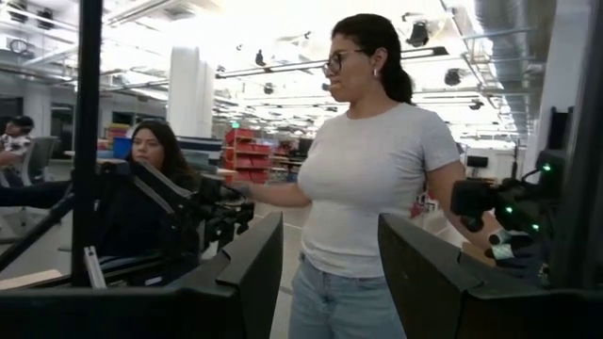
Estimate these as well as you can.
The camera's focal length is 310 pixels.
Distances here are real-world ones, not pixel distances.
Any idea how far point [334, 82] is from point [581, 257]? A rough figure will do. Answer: About 59 centimetres apart.
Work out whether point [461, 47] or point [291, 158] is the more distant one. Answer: point [291, 158]
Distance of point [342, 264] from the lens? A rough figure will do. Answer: About 72 centimetres from the camera.
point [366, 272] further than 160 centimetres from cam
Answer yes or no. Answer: No.
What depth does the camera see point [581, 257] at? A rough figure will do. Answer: Maybe 21 centimetres.
